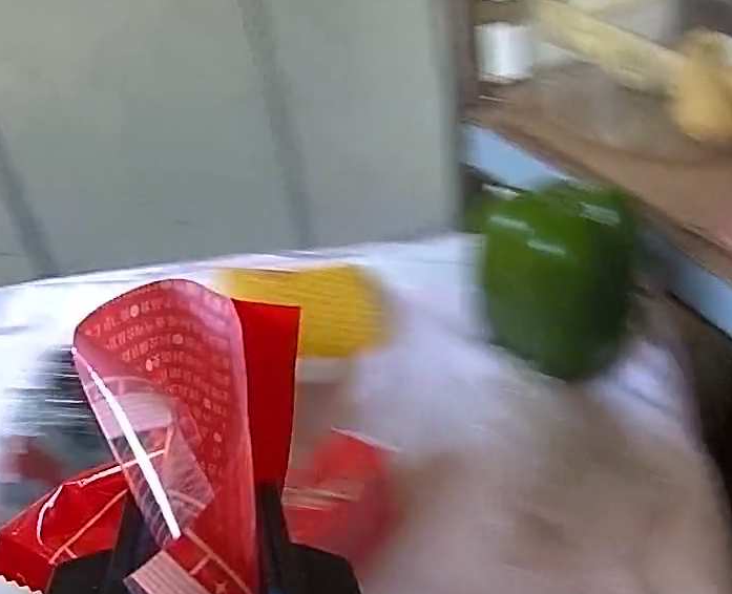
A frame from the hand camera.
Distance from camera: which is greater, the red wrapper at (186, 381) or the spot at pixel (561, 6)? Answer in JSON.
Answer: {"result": "spot at pixel (561, 6)"}
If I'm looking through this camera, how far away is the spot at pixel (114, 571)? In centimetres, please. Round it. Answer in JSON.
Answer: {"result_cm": 8}
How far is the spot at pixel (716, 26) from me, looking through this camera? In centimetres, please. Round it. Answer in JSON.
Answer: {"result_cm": 40}
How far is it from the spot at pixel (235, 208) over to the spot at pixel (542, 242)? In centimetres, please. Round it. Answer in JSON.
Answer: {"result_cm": 74}
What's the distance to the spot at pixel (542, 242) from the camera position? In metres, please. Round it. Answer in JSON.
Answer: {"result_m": 0.28}
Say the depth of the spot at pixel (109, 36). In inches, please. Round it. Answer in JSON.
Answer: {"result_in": 29}
